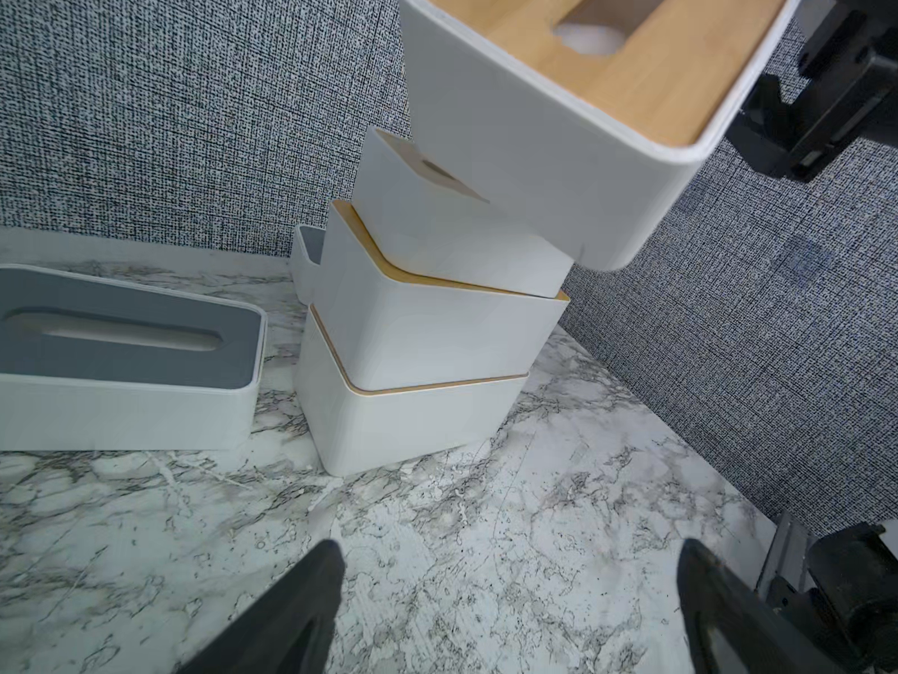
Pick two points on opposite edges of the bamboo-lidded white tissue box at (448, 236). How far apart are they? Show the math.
Physical span ~ 16.5 cm
Edges: (358, 172), (530, 294)
Span in pixels = sqrt((530 - 358)**2 + (294 - 172)**2) = 211 px
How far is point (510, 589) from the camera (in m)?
0.321
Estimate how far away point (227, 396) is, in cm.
28.3
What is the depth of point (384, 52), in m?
0.549
